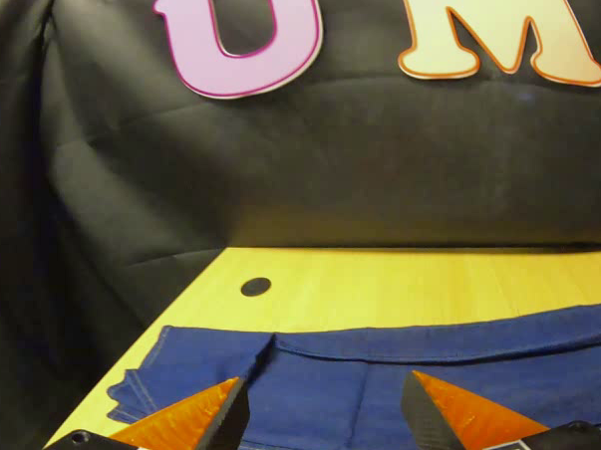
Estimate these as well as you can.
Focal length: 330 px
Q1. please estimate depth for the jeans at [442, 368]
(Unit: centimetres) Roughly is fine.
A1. I'd say 28 centimetres.

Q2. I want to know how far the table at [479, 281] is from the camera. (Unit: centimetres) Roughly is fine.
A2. That's 42 centimetres.

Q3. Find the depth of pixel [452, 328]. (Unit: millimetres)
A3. I'd estimate 327 millimetres.

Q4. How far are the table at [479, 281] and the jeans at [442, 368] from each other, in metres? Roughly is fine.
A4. It's about 0.20 metres.

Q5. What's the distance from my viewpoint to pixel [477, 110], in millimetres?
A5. Around 373 millimetres.

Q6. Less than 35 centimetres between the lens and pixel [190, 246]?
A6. Nope

